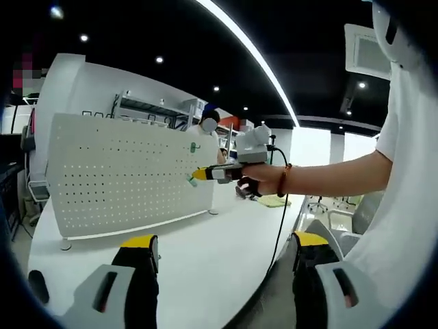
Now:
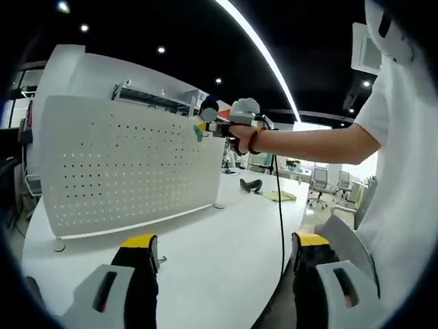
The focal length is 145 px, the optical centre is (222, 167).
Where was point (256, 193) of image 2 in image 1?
[251, 199]
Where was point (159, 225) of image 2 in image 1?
[157, 229]
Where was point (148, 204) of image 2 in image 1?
[147, 210]
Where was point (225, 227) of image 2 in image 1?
[217, 231]
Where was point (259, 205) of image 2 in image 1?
[254, 210]
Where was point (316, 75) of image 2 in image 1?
[312, 79]
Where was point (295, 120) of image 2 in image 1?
[294, 125]
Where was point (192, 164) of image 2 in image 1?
[186, 173]
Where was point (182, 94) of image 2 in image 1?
[180, 103]
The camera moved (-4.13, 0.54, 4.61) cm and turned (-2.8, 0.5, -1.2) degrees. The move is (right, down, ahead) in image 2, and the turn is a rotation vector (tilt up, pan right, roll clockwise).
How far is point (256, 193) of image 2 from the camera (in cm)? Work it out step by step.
Same point in image 1: (251, 199)
Lens distortion: small
Corrected for the turn = (251, 199) rotated by (2.8, -0.5, 1.2) degrees = (249, 192)
Shift in x = 249 − 256 = -7 px, too small to triangulate
Estimated depth ≈ 100.9 cm
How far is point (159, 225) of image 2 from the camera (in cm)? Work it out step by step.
Same point in image 1: (157, 229)
Lens distortion: too large to triangulate
Estimated depth ≈ 43.2 cm
